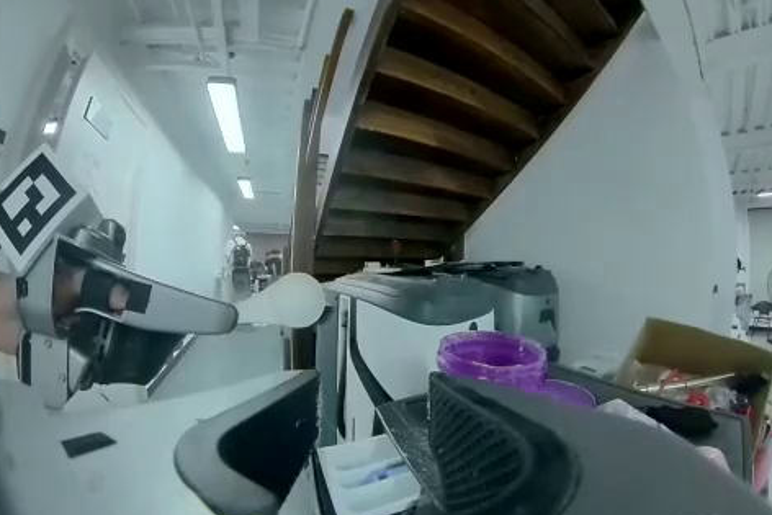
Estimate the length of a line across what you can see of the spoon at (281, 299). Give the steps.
Actual size ≈ 4.2 cm
Edge pixels: (281, 277), (281, 326)
Size in the image = 326 − 277 = 49 px
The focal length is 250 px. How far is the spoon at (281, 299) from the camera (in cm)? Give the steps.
Depth = focal length × actual size / size in the image = 250 × 4.2 / 49 = 21.4 cm
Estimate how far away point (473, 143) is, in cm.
139.1
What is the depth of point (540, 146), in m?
1.361
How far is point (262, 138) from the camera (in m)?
2.721
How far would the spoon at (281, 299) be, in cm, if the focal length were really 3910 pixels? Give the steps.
Depth = focal length × actual size / size in the image = 3910 × 4.2 / 49 = 335.1 cm
